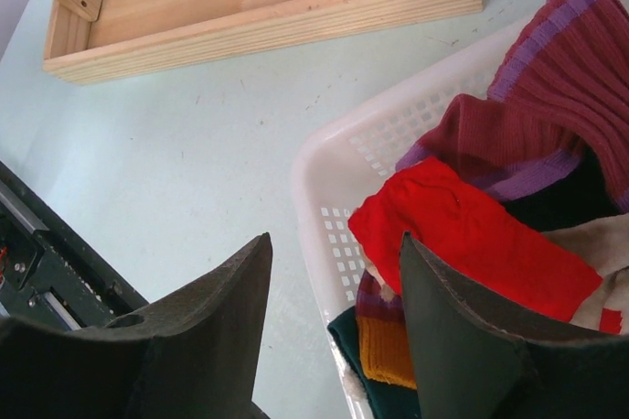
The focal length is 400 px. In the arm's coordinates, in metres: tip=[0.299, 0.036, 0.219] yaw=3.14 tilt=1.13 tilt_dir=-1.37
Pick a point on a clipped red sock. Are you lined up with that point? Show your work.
Clipped red sock: pixel (425, 204)
Where the gripper would land, going straight down: (431, 264)
Offset right in the image ≈ 0.017 m
Offset up in the image ≈ 0.032 m
Image right, in the arm's axes = (cos(yaw), sin(yaw)) = (cos(3.14), sin(3.14)) = (-1.000, 0.002)
Image up, in the arm's axes = (-sin(yaw), cos(yaw)) = (-0.002, -1.000)
Move = offset right × image right + offset up × image up = 0.017 × (-1.000, 0.002) + 0.032 × (-0.002, -1.000) = (-0.017, -0.032) m
Target = tip + move = (0.299, 0.036) + (-0.017, -0.032) = (0.282, 0.004) m
Distance to move = √((-0.017)² + (-0.032)²) = 0.036 m
Lined up (within 0.02 m)? 0.036 ≥ 0.02, so no
